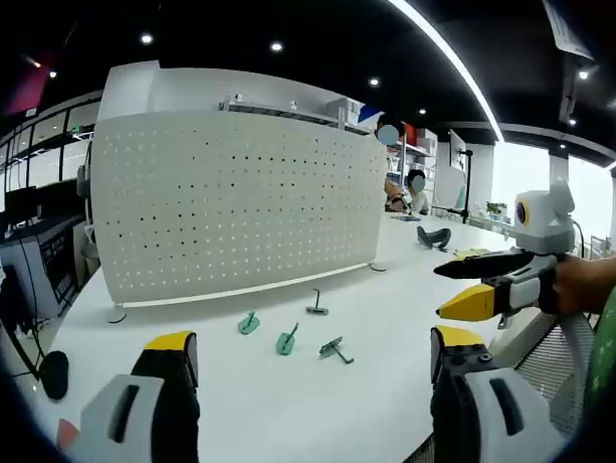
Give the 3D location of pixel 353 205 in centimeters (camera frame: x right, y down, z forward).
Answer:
(11.8, -6.7, 54.4)

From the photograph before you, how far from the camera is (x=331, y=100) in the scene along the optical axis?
10.047 ft

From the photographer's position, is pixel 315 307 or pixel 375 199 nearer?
pixel 315 307

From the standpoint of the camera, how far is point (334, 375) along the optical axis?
0.24 metres

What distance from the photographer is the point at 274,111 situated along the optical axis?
2.19 meters

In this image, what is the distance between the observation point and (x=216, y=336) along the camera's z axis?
0.29m

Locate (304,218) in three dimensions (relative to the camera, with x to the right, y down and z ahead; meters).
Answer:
(-0.007, -0.028, 0.478)

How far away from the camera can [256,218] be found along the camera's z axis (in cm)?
41.9

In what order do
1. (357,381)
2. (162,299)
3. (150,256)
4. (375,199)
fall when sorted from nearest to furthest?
(357,381) → (150,256) → (162,299) → (375,199)

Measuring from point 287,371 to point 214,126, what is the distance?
0.42 m

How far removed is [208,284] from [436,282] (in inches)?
22.94

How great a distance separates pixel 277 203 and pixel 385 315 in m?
0.32

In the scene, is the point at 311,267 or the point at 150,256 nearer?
the point at 150,256

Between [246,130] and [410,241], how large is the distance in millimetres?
860

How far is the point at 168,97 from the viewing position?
6.089ft

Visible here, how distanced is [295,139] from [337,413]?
47.3cm

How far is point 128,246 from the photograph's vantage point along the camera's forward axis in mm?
291

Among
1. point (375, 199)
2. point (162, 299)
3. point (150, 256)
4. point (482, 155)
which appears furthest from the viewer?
point (482, 155)

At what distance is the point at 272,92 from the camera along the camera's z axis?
256.4 cm

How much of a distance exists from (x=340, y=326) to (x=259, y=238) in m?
0.24

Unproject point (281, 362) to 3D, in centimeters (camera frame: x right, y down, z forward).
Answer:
(-3.8, 18.6, 26.0)

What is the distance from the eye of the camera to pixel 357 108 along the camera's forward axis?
2841mm

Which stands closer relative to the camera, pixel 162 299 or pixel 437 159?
pixel 162 299
